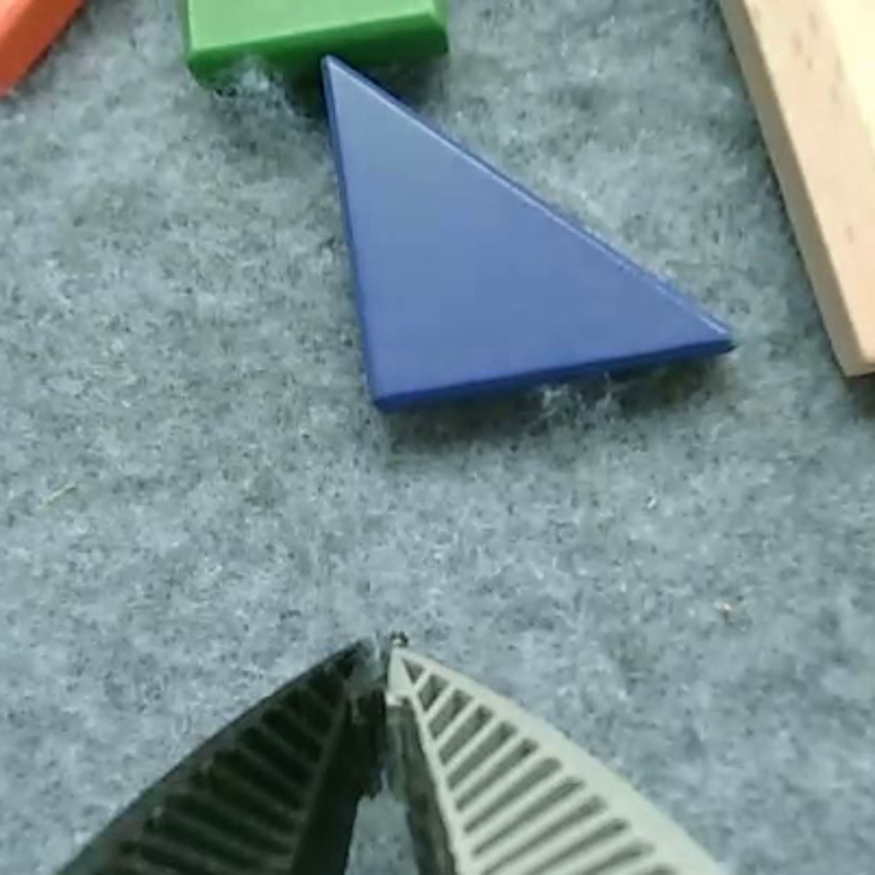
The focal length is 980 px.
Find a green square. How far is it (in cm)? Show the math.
Pixel: (288, 33)
Opposite edges: (186, 40), (447, 40)
Size in pixels = 447 − 186 = 261 px
Actual size ≈ 3.5 cm
Depth = focal length × actual size / size in pixels = 980 × 3.5 / 261 = 13.1 cm
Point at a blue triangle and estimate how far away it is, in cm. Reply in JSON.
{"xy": [486, 294], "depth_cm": 12.6}
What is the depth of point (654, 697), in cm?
13.1
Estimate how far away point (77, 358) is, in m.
0.141
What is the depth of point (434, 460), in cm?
13.6
